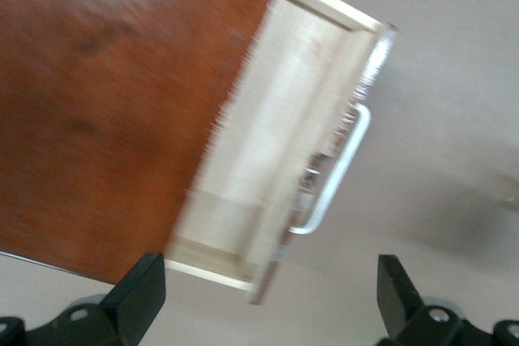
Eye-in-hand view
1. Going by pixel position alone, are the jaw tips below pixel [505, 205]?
yes
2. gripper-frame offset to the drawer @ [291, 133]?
right 7 mm, up 43 mm, forward 269 mm
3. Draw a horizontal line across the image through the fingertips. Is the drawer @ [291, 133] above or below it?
above
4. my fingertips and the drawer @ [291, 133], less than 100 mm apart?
no
